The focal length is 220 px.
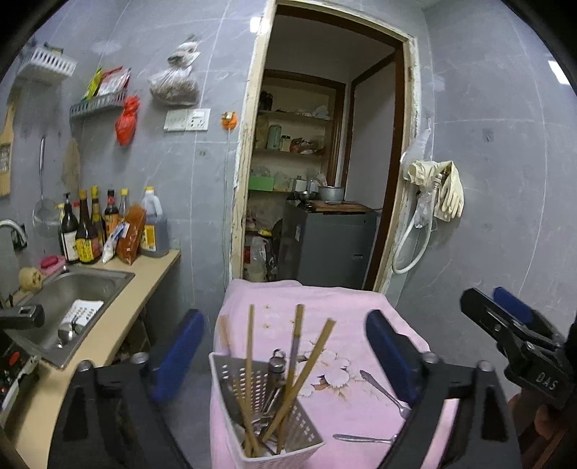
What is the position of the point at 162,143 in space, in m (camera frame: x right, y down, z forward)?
(-0.449, -0.398, 0.653)

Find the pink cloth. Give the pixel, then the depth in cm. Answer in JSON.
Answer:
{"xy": [345, 324], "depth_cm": 51.1}

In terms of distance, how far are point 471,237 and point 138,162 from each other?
4.219 feet

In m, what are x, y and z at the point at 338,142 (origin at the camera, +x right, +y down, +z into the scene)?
(0.493, -1.020, 1.851)

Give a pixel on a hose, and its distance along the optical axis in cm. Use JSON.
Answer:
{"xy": [434, 193], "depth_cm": 70.5}

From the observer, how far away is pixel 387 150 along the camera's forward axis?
1208mm

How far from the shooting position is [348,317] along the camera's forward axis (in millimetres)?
538

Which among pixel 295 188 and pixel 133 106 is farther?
pixel 295 188

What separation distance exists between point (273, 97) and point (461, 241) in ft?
6.47

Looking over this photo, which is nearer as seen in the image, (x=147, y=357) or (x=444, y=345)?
(x=147, y=357)

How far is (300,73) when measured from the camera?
158.7 cm

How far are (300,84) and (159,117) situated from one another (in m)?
1.65

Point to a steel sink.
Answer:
(67, 298)

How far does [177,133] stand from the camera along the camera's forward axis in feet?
2.14

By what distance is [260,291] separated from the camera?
0.58 meters

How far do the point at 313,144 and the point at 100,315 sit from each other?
6.915ft

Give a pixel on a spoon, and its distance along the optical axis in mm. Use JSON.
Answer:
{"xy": [383, 389], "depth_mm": 323}

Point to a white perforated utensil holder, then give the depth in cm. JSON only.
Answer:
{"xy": [267, 415], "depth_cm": 20.0}

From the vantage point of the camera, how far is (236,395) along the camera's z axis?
0.19 m

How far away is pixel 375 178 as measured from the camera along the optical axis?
53.89 inches

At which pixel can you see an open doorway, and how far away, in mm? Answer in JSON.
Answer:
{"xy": [316, 180], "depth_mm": 1976}

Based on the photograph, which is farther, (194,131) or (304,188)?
(304,188)

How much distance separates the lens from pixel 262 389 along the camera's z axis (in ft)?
0.70
